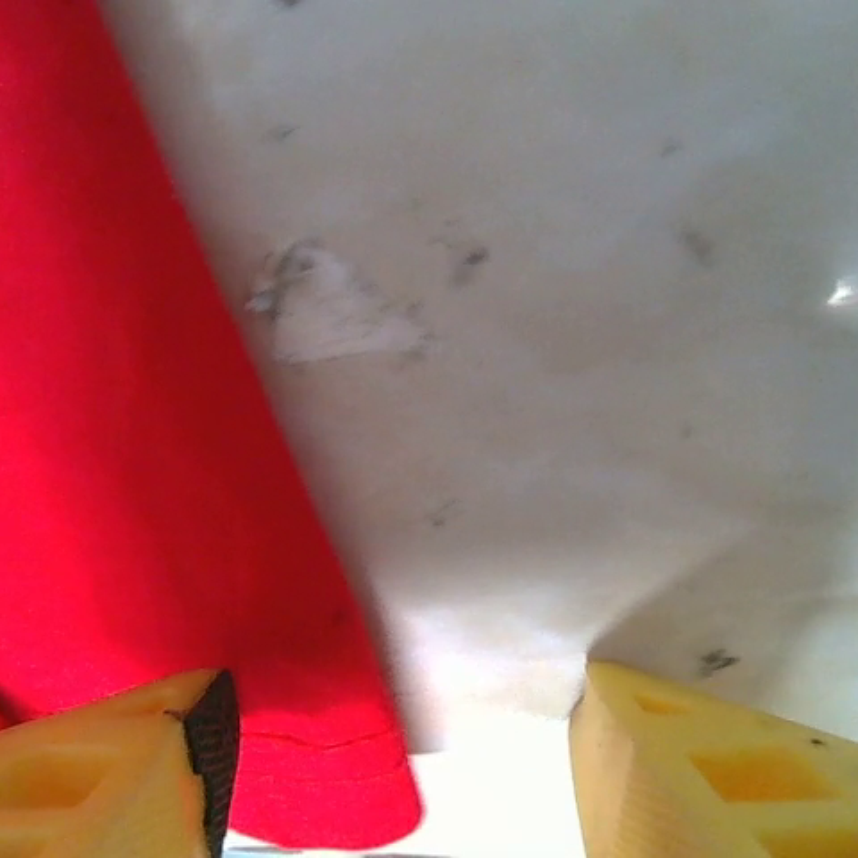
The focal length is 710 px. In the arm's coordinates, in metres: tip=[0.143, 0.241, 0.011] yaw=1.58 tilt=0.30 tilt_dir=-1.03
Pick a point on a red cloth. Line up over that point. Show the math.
Red cloth: at (65, 501)
Going straight down, the gripper lands at: (400, 694)
Gap right in the image ≈ -0.042 m
Gap up in the image ≈ 0.026 m
Image right, in the arm's axes = (cos(yaw), sin(yaw)) = (cos(1.58), sin(1.58)) = (-0.009, 1.000)
Image up, in the arm's axes = (-sin(yaw), cos(yaw)) = (-1.000, -0.009)
Move = gap right × image right + gap up × image up = -0.042 × (-0.009, 1.000) + 0.026 × (-1.000, -0.009) = (-0.026, -0.042) m
Target = tip + move = (0.143, 0.241) + (-0.026, -0.042) = (0.117, 0.199) m
Distance to move = √((-0.026)² + (-0.042)²) = 0.049 m
Lined up already (within 0.02 m)? 0.049 ≥ 0.02, so no
